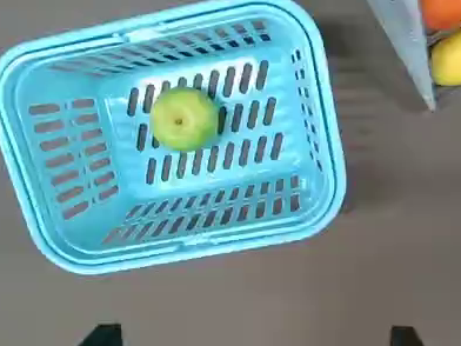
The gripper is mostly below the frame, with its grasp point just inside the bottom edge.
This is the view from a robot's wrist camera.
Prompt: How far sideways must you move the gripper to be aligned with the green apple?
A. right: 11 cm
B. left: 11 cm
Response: B

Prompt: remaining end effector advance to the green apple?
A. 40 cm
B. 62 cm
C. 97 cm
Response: A

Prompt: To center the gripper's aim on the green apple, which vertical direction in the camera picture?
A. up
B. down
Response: A

